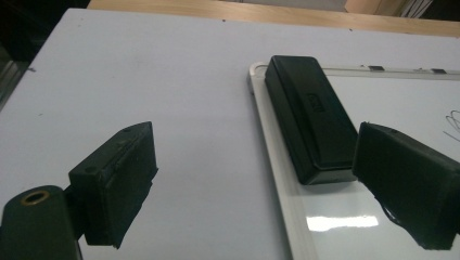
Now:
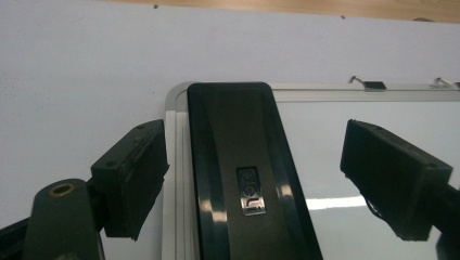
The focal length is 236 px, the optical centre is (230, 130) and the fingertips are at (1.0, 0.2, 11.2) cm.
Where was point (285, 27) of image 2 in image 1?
[312, 35]
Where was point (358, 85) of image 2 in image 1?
[366, 68]
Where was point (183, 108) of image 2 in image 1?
[260, 75]
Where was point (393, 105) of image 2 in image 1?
[390, 80]
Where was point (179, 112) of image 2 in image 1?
[258, 77]
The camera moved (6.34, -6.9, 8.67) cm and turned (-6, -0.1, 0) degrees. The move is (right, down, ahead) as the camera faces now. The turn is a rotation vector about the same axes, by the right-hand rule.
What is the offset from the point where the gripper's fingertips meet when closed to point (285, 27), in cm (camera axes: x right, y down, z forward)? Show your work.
Same point in image 1: (312, 35)
Lens distortion: small
Without the rotation = (312, 35) rotated by (6, 0.1, 0) degrees = (317, 5)
Disparity in x = 317 - 285 = 32 px
Pixels from centre = 317 - 230 = 87 px
Depth = (focal length * move right - pixels from centre * move ahead) / disparity = (236 * 6.34 - 87 * 8.67) / 32 = (1496.24 - 754.29) / 32 = 741.95 / 32 = 23.2 cm
Right of the camera = (x - centre x) * depth / focal length = (285 - 230) * 23.2 / 236 = 5.4 cm
Down from the camera = (y - centre y) * depth / focal length = (27 - 130) * 23.2 / 236 = -10.1 cm
From the fingertips = (right, down, depth) - fingertips = (5.4, -10.1, 23.2) - (1.0, 0.2, 11.2) = (4.4, -10.3, 12.0) cm
Would closing now pinch that exact spot? no
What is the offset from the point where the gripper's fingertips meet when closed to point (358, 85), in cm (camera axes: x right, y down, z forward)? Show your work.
Same point in image 1: (366, 68)
Lens distortion: small
Without the rotation = (366, 68) rotated by (6, 0.1, 0) degrees = (371, 41)
Disparity in y = 41 - 85 = -44 px
Pixels from centre = 41 - 130 = -89 px
Depth = (focal length * move down - pixels from centre * move ahead) / disparity = (236 * (-6.9) - (-89) * 8.67) / (-44) = (-1628.4 - (-771.63)) / (-44) = -856.77 / (-44) = 19.5 cm
Right of the camera = (x - centre x) * depth / focal length = (358 - 230) * 19.5 / 236 = 10.6 cm
Down from the camera = (y - centre y) * depth / focal length = (85 - 130) * 19.5 / 236 = -3.7 cm
From the fingertips = (right, down, depth) - fingertips = (10.6, -3.7, 19.5) - (1.0, 0.2, 11.2) = (9.6, -3.9, 8.3) cm
Would closing now pinch that exact spot? no
